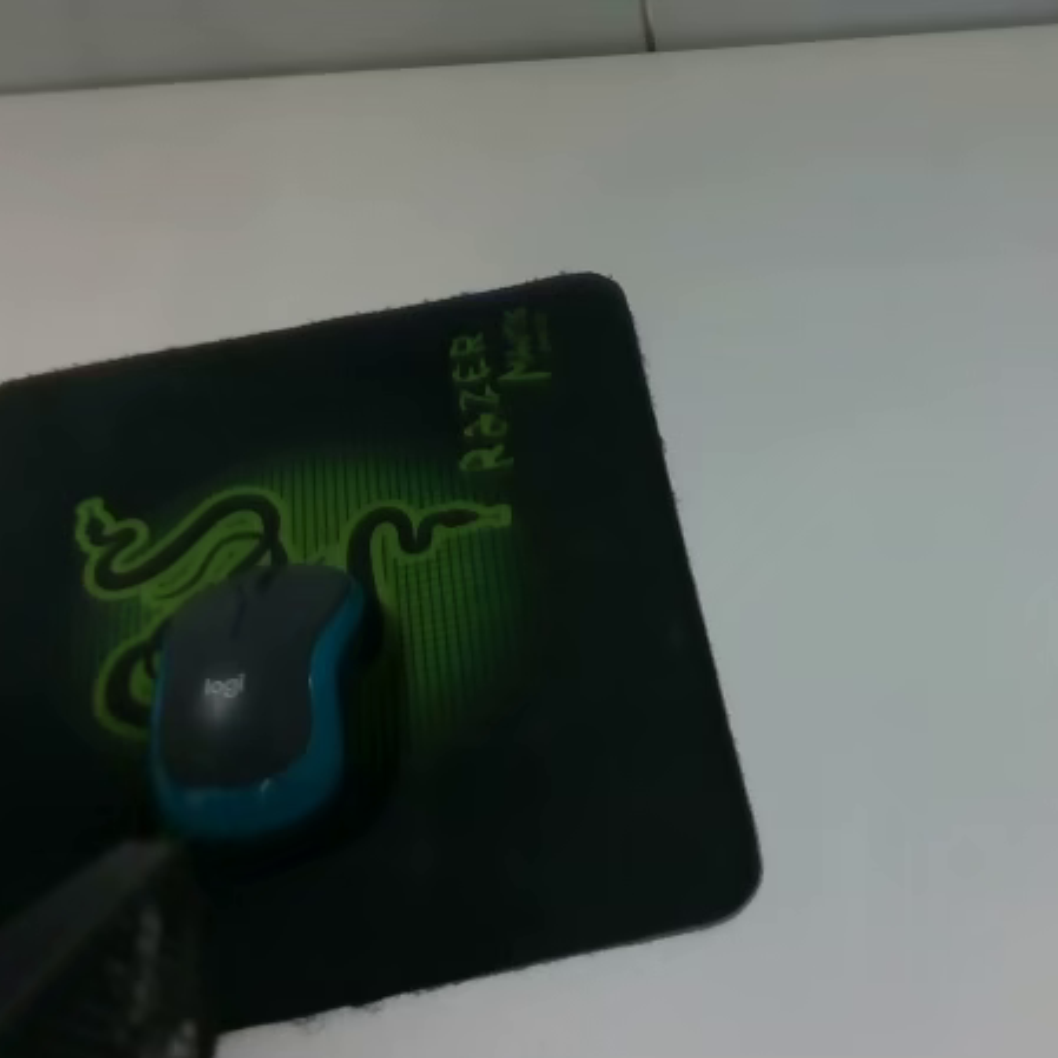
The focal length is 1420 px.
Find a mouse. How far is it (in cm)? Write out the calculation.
Position in the image: (255, 705)
Endpoints: (156, 687), (343, 714)
Size in the image = sqrt((343 - 156)**2 + (714 - 687)**2) = 189 px
Real size ~ 5.3 cm
Depth = focal length * real size / size in the image = 1420 * 5.3 / 189 = 39.8 cm
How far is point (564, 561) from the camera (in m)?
0.460
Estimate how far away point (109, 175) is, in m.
0.618
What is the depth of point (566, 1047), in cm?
36.4
